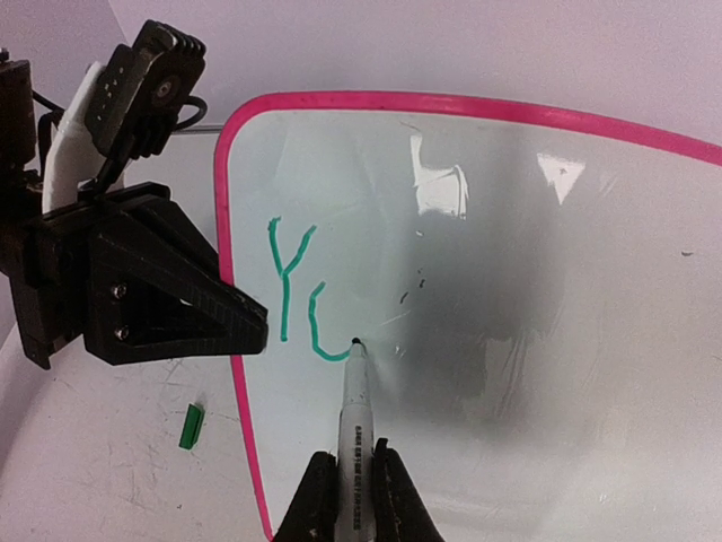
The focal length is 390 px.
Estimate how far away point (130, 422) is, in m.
0.328
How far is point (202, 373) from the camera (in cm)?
35.1
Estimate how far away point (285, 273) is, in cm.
13.5
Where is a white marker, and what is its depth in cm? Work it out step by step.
Location: (358, 419)
Opposite edges: (337, 440), (375, 440)
Apparent span = 375 - 337 = 38 px
Physical span: about 1.0 cm
Distance from the camera = focal length * physical span / apparent span = 390 * 1.0 / 38 = 10.3 cm
